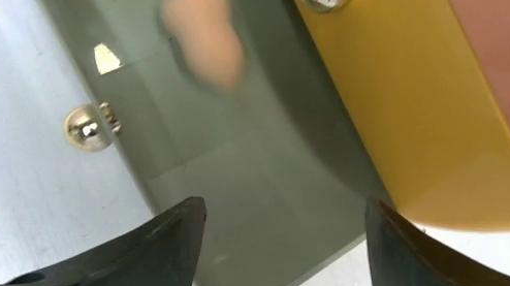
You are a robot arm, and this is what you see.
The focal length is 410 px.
1. Camera stays still; the yellow drawer near 395,51 moves. Right or left to be horizontally centred?
Left.
2. Direction check: does moving the tan egg-shaped sponge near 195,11 to the yellow drawer near 395,51 mean going left or right in the image?
Right.
3. Does the yellow drawer near 395,51 have to move farther from or closer to the camera to get to the tan egg-shaped sponge?
Farther.
